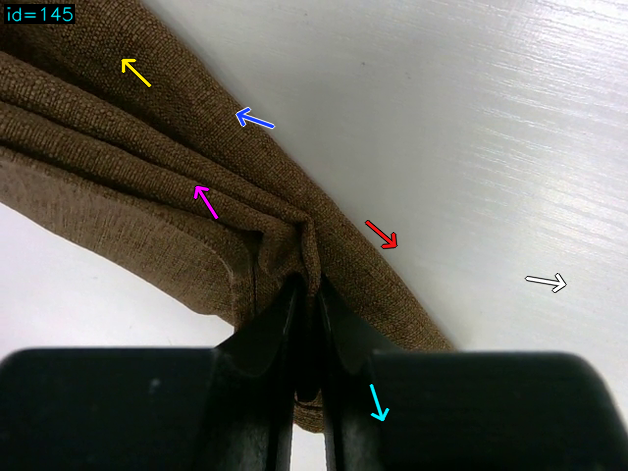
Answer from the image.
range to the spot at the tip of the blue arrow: 12 centimeters
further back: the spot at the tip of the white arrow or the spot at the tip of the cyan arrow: the spot at the tip of the white arrow
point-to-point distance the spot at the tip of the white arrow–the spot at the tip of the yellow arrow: 15 centimeters
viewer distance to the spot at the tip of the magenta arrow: 13 centimeters
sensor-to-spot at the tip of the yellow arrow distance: 12 centimeters
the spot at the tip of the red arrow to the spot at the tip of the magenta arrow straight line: 7 centimeters
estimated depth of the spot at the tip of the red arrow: 13 centimeters
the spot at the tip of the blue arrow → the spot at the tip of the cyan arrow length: 11 centimeters
